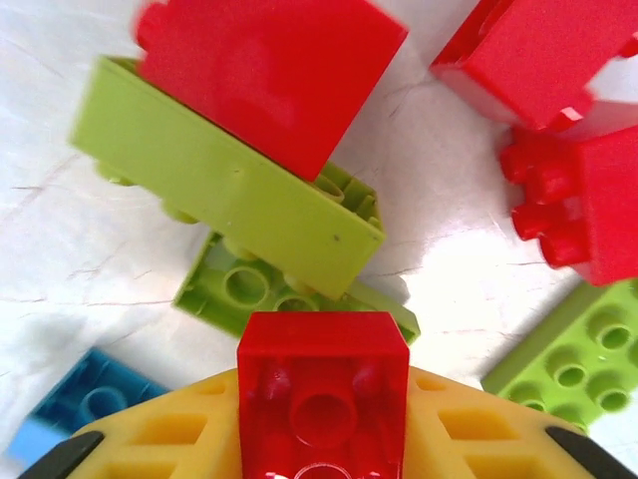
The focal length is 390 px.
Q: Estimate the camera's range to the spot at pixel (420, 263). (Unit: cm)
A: Roughly 11.6 centimetres
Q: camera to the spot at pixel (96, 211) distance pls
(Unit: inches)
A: Roughly 4.6 inches
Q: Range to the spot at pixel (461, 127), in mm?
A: Roughly 100 millimetres
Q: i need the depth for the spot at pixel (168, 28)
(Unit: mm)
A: Roughly 68 millimetres
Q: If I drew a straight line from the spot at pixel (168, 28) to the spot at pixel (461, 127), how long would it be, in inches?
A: Roughly 2.8 inches
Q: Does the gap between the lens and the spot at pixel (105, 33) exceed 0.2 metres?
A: Nope
